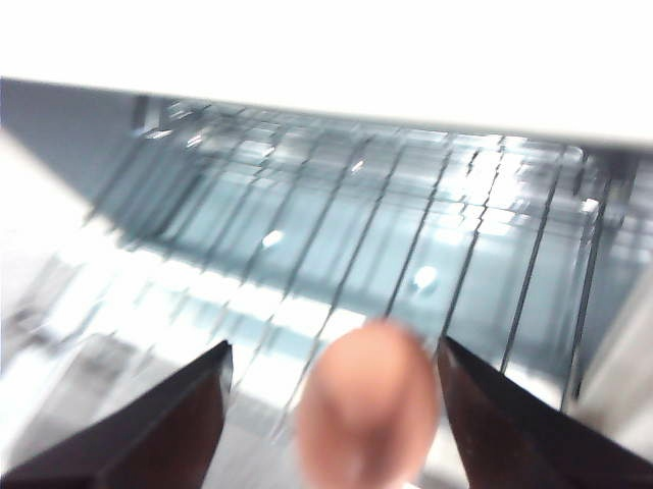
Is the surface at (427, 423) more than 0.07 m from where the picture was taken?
yep
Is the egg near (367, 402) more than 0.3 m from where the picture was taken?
nope
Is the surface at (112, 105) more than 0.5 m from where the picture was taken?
nope
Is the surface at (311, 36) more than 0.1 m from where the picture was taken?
nope
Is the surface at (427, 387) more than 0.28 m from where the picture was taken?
nope
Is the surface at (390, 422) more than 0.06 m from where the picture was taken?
yep
